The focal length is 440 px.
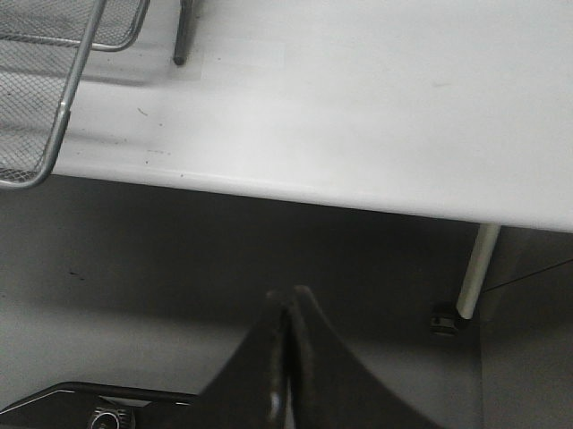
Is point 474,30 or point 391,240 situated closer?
point 474,30

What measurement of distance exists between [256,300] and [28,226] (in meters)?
0.606

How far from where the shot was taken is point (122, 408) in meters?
0.850

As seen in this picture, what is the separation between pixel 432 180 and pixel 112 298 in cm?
91.1

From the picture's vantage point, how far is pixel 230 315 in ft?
3.489

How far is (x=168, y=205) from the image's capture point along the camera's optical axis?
113.5 centimetres

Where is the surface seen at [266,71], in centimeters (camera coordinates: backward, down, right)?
(-41.3, -12.4, -1.6)

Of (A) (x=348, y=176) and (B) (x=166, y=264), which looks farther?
(B) (x=166, y=264)

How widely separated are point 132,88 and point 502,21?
366 millimetres

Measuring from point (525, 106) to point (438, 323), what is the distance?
2.463 ft

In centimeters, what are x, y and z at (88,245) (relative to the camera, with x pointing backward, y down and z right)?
(-110.7, 10.3, -48.8)

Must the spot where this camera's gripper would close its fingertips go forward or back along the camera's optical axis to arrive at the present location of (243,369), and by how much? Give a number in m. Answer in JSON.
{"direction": "back", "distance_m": 0.041}

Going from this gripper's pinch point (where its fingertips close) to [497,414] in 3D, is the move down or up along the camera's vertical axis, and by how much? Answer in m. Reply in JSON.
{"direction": "down", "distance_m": 0.381}

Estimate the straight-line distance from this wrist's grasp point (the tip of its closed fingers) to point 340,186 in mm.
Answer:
268

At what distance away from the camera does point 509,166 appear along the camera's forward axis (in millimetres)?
387

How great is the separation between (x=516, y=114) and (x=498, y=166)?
0.191 ft

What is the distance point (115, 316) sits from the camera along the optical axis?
3.467ft

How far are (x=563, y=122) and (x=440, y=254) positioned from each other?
751 mm

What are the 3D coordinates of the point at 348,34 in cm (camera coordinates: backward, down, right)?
(-43.2, -16.6, 6.3)

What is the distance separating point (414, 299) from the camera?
1.079 m

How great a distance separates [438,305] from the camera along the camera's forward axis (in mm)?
1075

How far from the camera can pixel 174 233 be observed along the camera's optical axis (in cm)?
111.7

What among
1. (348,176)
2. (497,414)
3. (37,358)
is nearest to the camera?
(348,176)

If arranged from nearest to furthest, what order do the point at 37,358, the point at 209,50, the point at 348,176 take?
the point at 348,176
the point at 209,50
the point at 37,358

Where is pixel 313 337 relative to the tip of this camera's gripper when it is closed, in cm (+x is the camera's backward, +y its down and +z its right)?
(3.1, -0.6, 0.3)

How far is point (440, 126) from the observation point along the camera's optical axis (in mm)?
399

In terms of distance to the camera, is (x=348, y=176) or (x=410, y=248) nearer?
(x=348, y=176)
